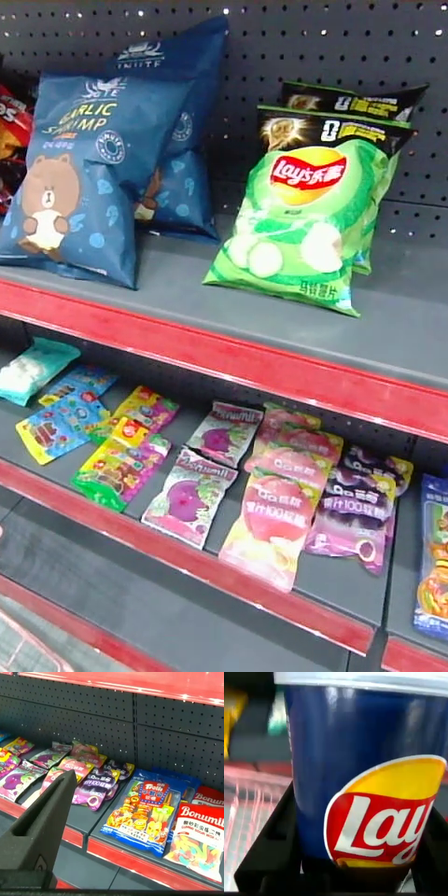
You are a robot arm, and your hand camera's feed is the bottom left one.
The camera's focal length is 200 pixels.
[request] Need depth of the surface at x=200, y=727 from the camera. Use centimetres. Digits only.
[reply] 50.5
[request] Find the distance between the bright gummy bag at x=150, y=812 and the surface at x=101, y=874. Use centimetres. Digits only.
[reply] 47.1
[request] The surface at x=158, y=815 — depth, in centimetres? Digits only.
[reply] 50.2
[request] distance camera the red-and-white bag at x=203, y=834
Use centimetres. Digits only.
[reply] 44.8
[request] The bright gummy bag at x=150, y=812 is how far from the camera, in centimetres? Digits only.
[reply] 51.1
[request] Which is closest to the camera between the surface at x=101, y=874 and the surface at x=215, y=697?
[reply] surface at x=215, y=697
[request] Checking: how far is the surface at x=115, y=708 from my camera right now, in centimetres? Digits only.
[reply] 60.7
